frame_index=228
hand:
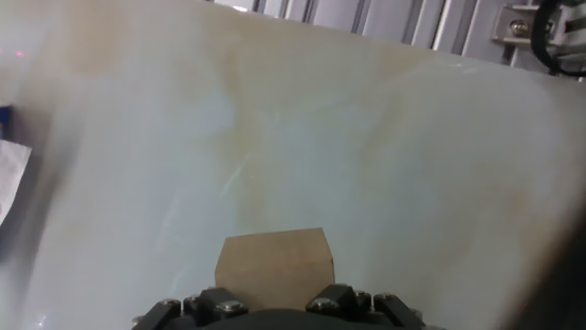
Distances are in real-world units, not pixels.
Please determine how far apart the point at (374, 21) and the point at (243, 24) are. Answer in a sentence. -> A string stretched from the point at (374, 21) to the point at (243, 24) would measure 103 millimetres.
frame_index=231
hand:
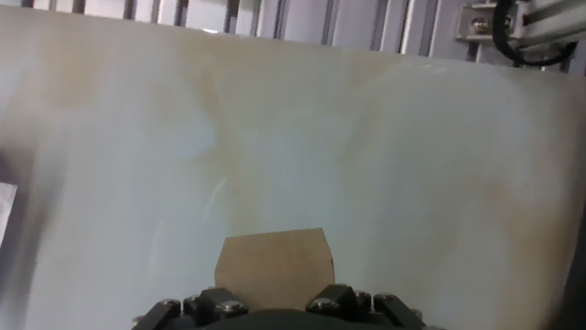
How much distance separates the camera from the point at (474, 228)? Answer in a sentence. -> From the lens, the point at (474, 228) is about 412 millimetres away.
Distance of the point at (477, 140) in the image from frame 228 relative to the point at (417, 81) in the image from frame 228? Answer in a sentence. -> From the point at (417, 81) in the image from frame 228 to the point at (477, 140) in the image from frame 228 it is 68 millimetres.
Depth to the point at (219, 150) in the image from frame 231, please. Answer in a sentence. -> Judging by eye, the point at (219, 150) in the image from frame 231 is 392 millimetres from the camera.
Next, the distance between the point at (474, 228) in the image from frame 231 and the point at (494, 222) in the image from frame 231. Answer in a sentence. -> The actual distance between the point at (474, 228) in the image from frame 231 and the point at (494, 222) in the image from frame 231 is close to 18 millimetres.
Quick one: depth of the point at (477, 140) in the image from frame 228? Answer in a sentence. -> From the lens, the point at (477, 140) in the image from frame 228 is about 390 millimetres away.
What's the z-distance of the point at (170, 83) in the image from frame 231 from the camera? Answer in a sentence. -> The distance from the camera to the point at (170, 83) in the image from frame 231 is 386 millimetres.
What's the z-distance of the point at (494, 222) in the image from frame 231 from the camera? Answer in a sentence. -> The point at (494, 222) in the image from frame 231 appears at a camera distance of 413 millimetres.
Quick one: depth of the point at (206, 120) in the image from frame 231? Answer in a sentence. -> From where the picture was taken, the point at (206, 120) in the image from frame 231 is about 390 millimetres away.
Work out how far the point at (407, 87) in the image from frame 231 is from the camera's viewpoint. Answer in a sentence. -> The camera depth at the point at (407, 87) in the image from frame 231 is 398 millimetres.
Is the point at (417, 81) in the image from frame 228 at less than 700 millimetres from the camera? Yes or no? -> Yes.
